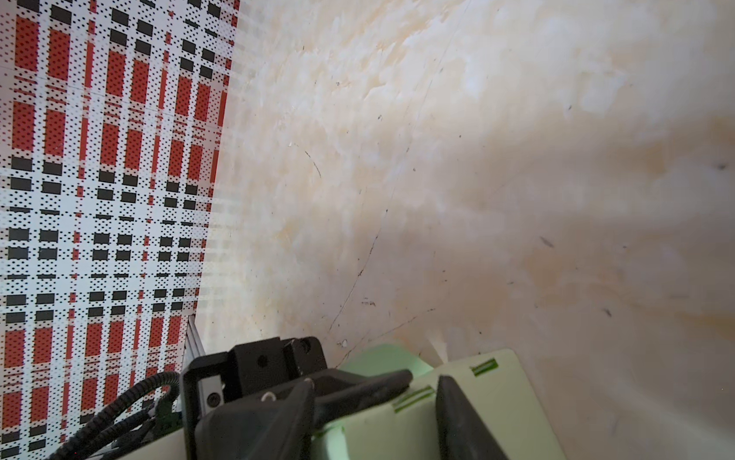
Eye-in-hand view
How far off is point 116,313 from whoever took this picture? about 60.4 centimeters
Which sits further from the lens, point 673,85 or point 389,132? point 389,132
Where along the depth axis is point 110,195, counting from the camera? about 55.7 centimeters
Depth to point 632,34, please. about 11.6 centimeters
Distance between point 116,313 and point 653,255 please about 80.7 centimeters
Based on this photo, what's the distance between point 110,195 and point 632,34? about 73.4 centimeters
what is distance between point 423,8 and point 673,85 about 15.4 centimeters
